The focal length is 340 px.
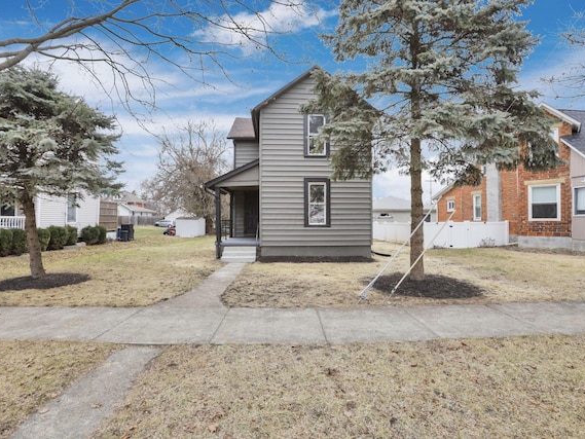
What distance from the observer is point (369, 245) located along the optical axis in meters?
12.1

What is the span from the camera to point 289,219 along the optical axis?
1204cm

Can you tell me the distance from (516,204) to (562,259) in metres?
5.00

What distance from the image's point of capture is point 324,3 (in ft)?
13.2

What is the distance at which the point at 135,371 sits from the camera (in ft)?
11.2

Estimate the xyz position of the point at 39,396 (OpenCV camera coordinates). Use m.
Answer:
(-2.20, 1.54, 3.00)

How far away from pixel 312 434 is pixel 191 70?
4121 millimetres

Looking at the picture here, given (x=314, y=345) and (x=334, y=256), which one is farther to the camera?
(x=334, y=256)

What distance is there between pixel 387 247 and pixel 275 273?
9.81m

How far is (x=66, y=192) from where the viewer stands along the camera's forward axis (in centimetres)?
787

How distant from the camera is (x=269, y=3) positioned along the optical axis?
3.83 meters

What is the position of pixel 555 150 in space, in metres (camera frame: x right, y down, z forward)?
(5.01, -1.31, 6.29)

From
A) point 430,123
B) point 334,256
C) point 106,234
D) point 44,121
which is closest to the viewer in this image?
point 430,123

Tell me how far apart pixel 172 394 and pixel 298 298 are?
11.8 feet

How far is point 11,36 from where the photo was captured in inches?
146

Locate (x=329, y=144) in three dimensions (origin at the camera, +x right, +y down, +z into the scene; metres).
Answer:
(1.28, -2.58, 11.57)

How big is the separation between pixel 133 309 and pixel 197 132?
2569 centimetres

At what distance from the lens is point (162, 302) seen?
6.16 meters

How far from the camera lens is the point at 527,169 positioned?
273 inches

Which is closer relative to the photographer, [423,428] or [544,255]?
[423,428]

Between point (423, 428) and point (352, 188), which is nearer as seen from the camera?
point (423, 428)

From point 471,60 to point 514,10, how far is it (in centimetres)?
103

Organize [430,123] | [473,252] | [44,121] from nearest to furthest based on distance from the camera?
[430,123] < [44,121] < [473,252]
